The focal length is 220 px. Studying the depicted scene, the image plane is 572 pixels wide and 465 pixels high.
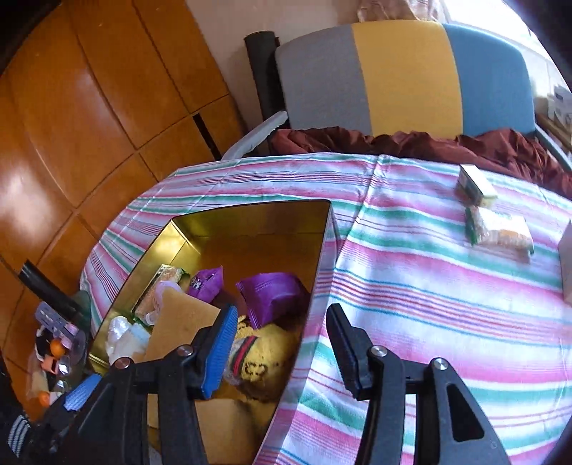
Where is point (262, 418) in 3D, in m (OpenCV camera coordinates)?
(-0.015, 0.143, 0.145)

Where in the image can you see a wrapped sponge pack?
(500, 229)

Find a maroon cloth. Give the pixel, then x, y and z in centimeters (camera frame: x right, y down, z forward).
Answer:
(429,143), at (25.7, -18.5, 28.4)

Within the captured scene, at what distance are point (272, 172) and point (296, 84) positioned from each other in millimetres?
654

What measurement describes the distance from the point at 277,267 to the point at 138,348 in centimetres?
19.0

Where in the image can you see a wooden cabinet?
(89, 107)

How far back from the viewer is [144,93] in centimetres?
69.4

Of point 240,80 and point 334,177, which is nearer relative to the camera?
point 334,177

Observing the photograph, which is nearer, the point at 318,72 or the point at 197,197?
the point at 197,197

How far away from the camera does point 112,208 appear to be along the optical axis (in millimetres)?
717

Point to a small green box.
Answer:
[475, 182]

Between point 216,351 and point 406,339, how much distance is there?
152 millimetres

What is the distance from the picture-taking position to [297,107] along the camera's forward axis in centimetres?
82.1

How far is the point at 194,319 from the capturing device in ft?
0.524

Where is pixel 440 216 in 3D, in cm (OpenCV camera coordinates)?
(19.6, -4.0, 21.4)

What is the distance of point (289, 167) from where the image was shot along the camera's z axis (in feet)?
1.335

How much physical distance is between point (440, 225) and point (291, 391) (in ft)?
0.768

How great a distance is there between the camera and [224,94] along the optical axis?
110.5 centimetres

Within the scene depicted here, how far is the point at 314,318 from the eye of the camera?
15.6 cm

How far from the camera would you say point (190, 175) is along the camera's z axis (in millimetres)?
617

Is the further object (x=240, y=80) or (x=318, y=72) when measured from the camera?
(x=240, y=80)
